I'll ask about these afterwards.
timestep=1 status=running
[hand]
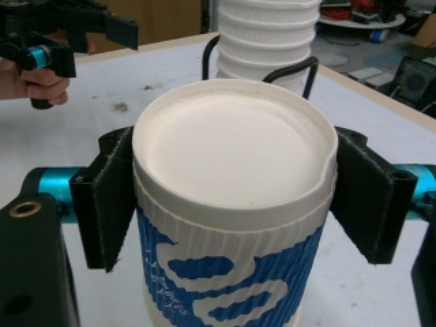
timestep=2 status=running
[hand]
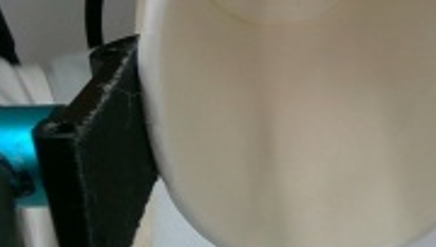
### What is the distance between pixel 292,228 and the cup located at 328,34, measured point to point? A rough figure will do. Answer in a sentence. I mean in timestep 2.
My estimate is 72 millimetres.

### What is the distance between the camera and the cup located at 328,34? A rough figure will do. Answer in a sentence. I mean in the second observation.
The camera is 160 millimetres from the cup located at 328,34.

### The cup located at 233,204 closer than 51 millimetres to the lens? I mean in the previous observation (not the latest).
no

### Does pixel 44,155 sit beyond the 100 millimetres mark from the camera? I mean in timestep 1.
yes

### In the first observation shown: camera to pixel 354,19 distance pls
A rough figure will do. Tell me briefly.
2578 millimetres or so.

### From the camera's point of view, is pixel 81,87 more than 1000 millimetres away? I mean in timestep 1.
no

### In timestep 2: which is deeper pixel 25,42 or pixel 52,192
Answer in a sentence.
Pixel 25,42 is deeper.

